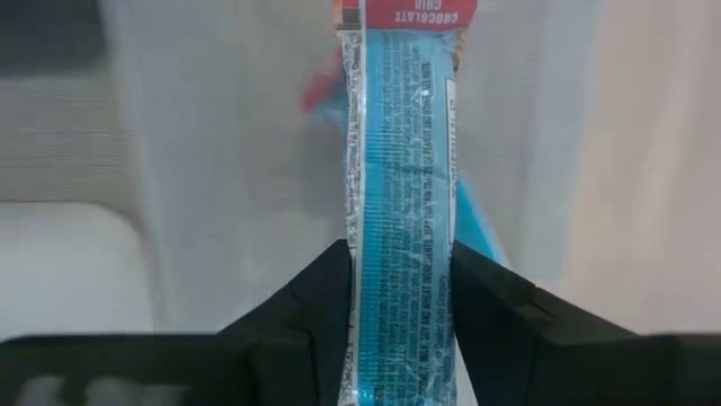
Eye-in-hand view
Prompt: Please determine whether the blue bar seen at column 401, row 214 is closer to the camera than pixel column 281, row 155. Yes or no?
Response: Yes

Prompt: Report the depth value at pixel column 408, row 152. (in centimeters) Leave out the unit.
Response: 9.6

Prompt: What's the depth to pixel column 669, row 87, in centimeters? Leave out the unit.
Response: 14.6

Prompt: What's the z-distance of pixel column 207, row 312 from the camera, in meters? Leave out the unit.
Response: 0.161

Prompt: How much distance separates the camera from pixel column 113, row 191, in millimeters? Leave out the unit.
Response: 145

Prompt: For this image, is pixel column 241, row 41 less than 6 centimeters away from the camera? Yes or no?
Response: No

